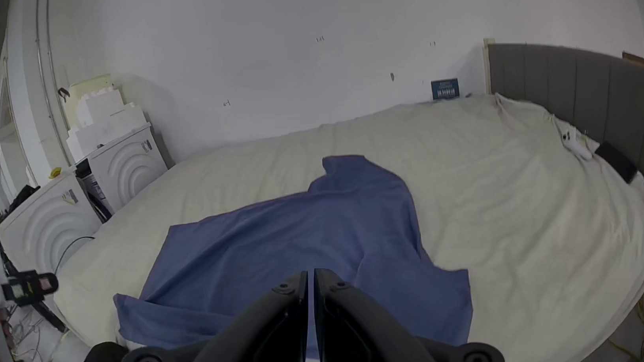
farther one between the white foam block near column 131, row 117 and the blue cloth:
the white foam block
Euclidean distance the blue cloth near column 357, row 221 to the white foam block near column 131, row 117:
63 inches
